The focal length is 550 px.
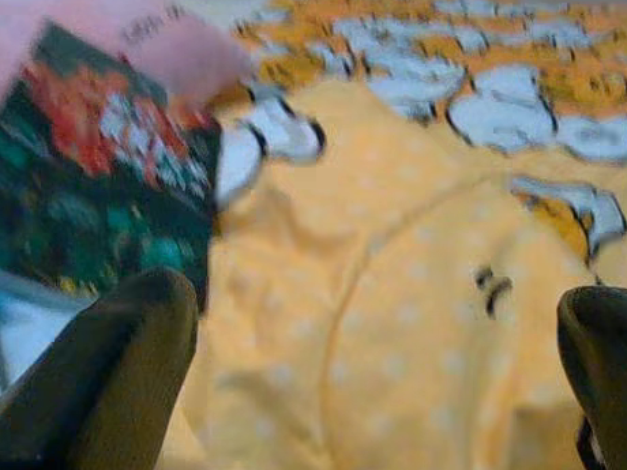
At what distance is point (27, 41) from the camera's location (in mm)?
385

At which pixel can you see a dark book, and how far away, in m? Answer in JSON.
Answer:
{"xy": [78, 179], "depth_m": 0.328}

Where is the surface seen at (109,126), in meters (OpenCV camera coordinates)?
(-0.133, -0.071, 0.370)

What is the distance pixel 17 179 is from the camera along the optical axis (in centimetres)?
30.2

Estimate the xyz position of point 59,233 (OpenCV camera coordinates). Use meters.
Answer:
(-0.134, 0.000, 0.299)

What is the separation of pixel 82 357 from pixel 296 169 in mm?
322

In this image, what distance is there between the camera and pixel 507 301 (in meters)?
0.27

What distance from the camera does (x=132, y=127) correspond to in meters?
0.38

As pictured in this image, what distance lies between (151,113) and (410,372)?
26.6cm

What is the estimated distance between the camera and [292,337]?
0.910 feet

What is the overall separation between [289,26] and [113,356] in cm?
92.5

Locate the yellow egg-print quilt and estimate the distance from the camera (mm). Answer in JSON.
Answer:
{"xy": [446, 296], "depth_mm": 275}

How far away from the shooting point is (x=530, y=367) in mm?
246

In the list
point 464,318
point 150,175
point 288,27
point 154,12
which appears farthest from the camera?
point 288,27

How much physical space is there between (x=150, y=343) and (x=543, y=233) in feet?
0.89

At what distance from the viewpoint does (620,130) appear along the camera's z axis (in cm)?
51.9

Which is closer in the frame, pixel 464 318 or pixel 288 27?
pixel 464 318

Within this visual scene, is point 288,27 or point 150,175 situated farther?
point 288,27

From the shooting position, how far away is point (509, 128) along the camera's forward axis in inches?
20.96
